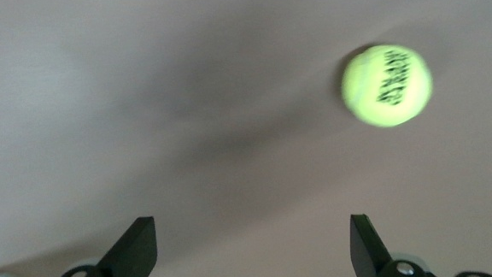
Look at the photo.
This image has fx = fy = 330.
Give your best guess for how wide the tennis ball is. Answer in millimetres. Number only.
71
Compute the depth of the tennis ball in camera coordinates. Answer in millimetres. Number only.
257
